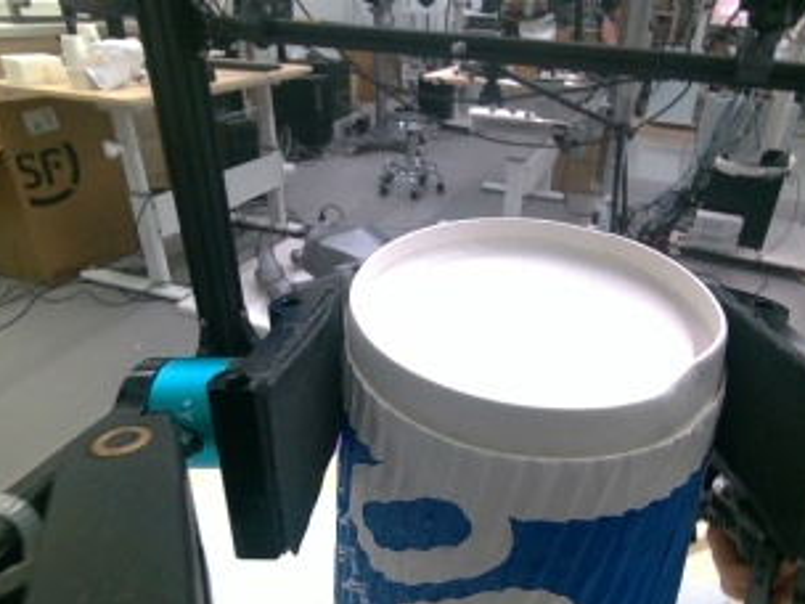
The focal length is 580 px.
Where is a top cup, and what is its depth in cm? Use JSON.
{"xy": [530, 438], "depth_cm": 7.3}
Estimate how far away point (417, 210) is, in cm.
303.7
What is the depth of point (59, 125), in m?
2.001
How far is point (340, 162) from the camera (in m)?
3.696
